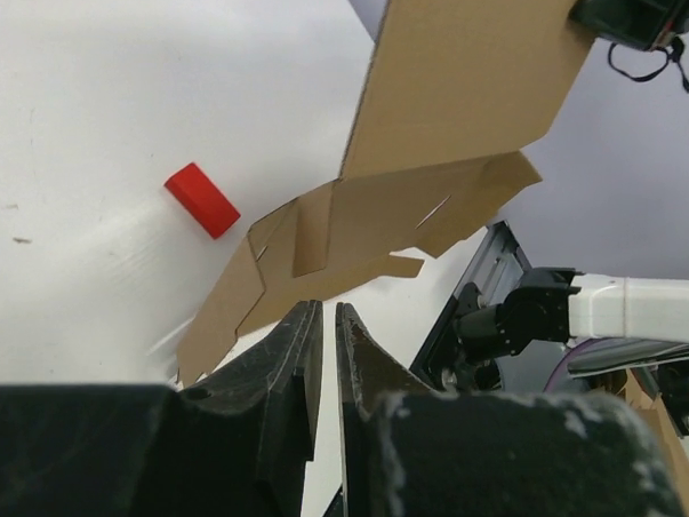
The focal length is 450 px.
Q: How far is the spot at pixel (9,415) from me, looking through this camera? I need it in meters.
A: Somewhere near 0.033 meters.
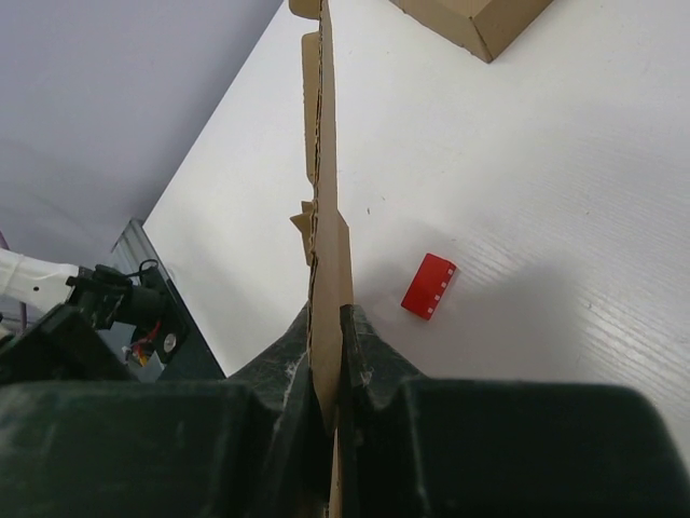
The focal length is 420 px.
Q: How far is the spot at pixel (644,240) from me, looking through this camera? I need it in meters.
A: Somewhere near 0.313 meters.
